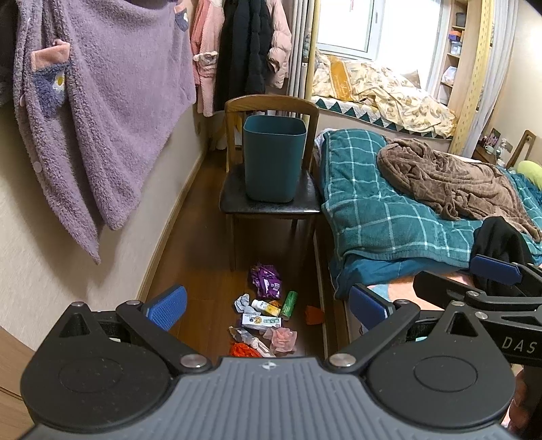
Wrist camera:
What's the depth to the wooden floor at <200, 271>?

~4.2 ft

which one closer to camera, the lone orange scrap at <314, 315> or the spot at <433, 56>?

the lone orange scrap at <314, 315>

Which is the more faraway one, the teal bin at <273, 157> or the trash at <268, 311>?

the trash

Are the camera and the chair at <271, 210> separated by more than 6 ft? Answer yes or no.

no

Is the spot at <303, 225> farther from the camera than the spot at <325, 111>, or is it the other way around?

the spot at <325, 111>

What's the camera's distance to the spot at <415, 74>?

~7.1 ft

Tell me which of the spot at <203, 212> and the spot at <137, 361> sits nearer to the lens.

the spot at <137, 361>

